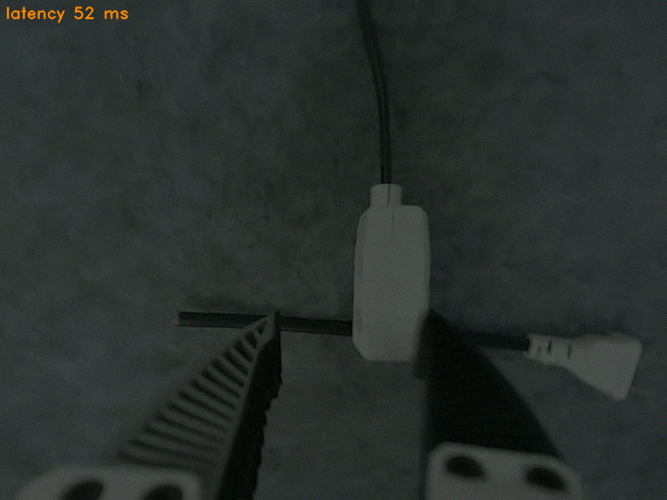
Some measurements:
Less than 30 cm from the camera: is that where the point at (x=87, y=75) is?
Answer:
yes
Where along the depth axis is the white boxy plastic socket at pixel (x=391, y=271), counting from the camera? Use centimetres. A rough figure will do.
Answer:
14 cm
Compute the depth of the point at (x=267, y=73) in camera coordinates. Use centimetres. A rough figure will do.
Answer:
16 cm
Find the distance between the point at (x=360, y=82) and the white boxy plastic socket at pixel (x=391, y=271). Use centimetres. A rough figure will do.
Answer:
7 cm
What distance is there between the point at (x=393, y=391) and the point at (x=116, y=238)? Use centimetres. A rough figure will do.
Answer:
12 cm
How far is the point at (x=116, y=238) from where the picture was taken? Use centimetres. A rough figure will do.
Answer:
17 cm
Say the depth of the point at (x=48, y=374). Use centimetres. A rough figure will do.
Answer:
17 cm
